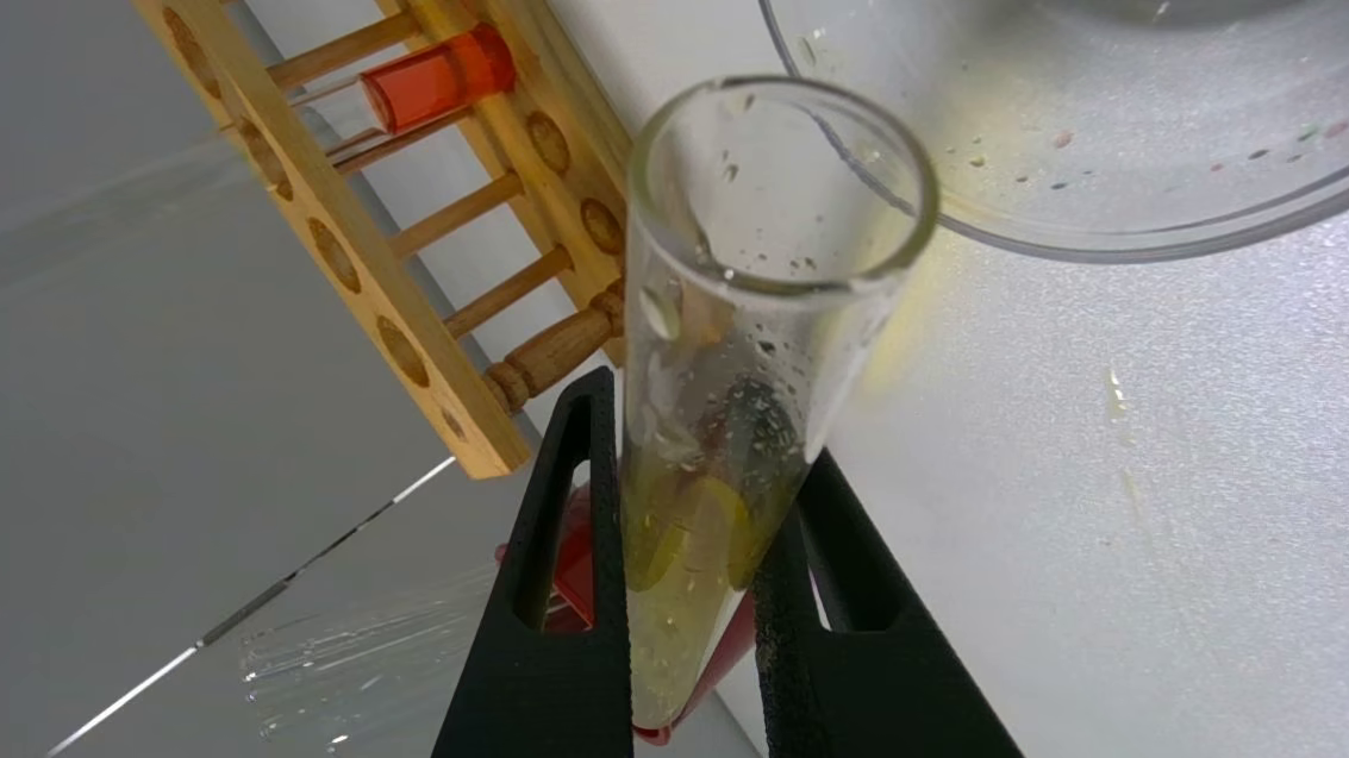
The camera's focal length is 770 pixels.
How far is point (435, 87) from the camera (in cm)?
21.0
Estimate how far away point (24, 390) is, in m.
0.344
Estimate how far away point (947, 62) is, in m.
0.140
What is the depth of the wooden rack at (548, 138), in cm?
21.4
